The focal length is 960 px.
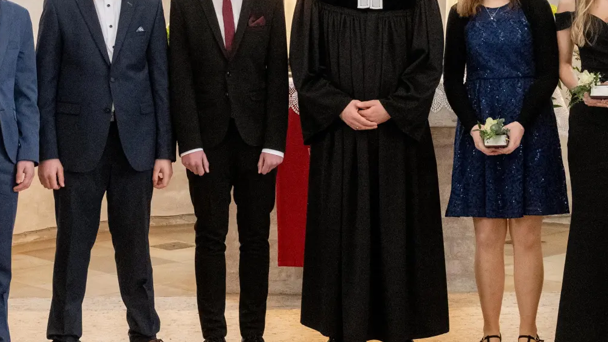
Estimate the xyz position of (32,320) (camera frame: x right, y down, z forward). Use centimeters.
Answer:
(-146, 80, 531)

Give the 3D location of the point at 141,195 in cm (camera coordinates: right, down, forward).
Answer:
(-69, 10, 416)

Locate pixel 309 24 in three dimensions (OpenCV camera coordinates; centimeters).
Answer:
(2, -64, 419)

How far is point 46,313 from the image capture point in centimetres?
546

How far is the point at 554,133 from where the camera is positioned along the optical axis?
4127 millimetres

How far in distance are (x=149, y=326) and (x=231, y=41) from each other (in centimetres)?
131

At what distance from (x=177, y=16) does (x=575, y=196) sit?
1873 mm

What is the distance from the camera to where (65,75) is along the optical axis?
4062mm

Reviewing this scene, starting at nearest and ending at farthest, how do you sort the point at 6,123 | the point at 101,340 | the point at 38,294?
the point at 6,123, the point at 101,340, the point at 38,294

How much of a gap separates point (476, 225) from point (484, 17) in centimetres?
91

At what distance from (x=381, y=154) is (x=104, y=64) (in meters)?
1.23

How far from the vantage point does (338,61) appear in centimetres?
419

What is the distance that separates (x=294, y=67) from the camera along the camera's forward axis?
421 centimetres

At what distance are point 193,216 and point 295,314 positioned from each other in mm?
3722

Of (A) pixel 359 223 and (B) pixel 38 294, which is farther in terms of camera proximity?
(B) pixel 38 294

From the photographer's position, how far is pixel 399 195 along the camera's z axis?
13.6 feet

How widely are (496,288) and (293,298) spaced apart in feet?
6.02

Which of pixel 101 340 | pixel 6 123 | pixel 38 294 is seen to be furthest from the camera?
pixel 38 294

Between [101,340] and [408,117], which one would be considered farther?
[101,340]

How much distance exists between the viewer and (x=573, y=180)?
160 inches

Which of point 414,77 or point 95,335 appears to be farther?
point 95,335

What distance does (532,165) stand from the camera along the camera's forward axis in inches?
161

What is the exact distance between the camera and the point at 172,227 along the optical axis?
338 inches
